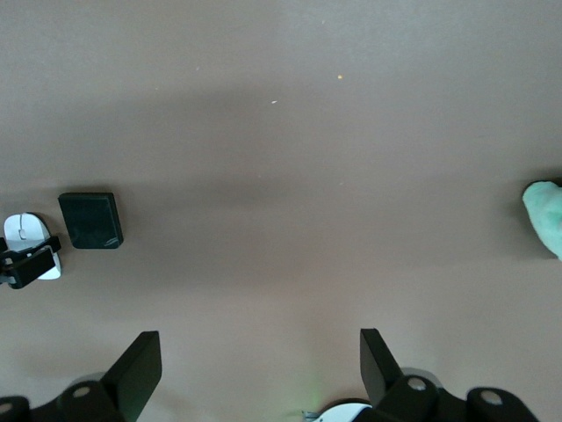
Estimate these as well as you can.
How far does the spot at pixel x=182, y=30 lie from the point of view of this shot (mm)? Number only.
385
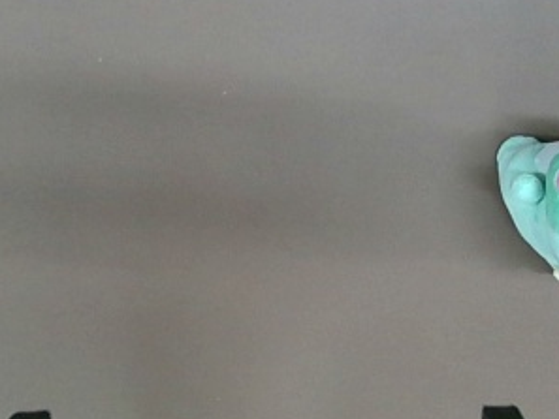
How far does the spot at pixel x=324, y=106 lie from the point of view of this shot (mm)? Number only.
621
